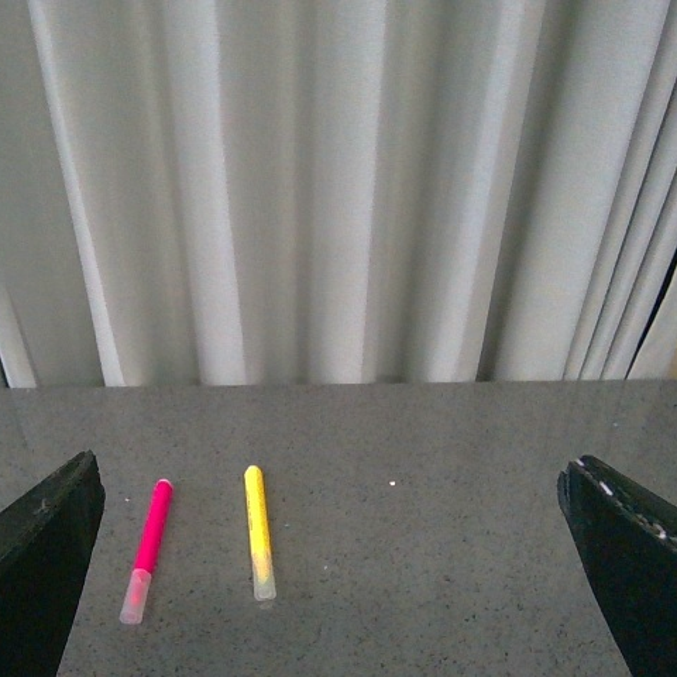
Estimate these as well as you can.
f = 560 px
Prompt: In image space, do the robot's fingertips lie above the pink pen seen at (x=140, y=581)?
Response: Yes.

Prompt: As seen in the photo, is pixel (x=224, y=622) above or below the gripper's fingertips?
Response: In the photo, pixel (x=224, y=622) is below the gripper's fingertips.

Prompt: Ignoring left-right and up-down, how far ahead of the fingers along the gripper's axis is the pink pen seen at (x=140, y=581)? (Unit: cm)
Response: About 19.5 cm.

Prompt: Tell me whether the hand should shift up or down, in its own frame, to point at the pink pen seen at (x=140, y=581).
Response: You'd move down.

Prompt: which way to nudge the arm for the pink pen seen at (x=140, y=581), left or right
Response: Going by the photo, left.

